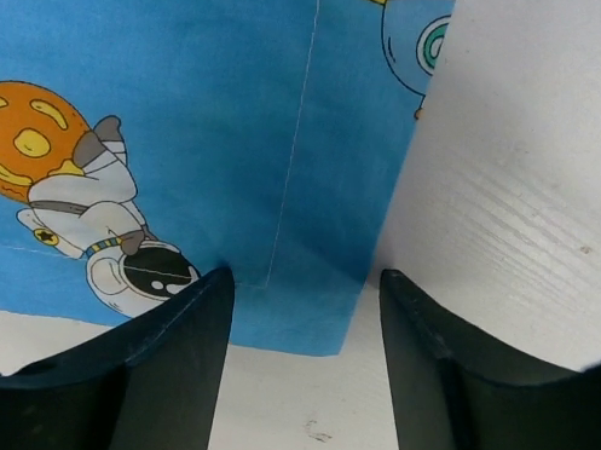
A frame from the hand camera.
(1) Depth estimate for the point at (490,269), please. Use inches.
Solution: 5.6
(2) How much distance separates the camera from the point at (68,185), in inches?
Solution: 5.2
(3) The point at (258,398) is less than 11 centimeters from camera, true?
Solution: No
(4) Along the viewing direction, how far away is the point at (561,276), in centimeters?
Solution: 14.2
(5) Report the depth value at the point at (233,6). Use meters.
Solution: 0.103
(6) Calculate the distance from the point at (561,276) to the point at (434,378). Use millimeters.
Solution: 87
